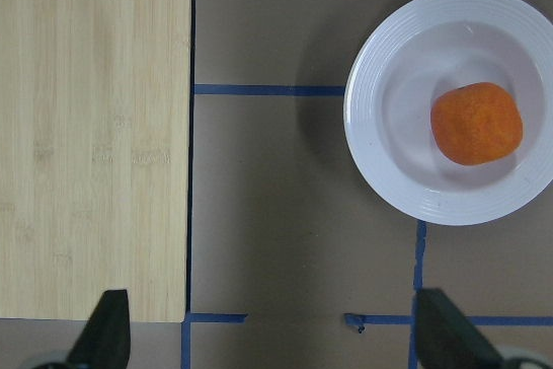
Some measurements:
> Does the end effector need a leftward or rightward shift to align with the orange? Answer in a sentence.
Relative to the gripper, the orange is on the right.
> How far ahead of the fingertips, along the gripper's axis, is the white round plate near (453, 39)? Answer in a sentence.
Depth-wise, along the approach, the white round plate lies in front of the fingers by 293 millimeters.
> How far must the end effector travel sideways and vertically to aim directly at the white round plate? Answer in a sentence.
In the plane normal to the approach direction, the tool must move to align with the white round plate by 196 millimeters right and 115 millimeters up.
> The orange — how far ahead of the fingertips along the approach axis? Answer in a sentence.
The approach-axis offset between the TCP and the orange is 241 millimeters.
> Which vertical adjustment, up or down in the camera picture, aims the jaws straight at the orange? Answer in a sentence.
In the gripper's camera frame, the direction toward the orange is up.
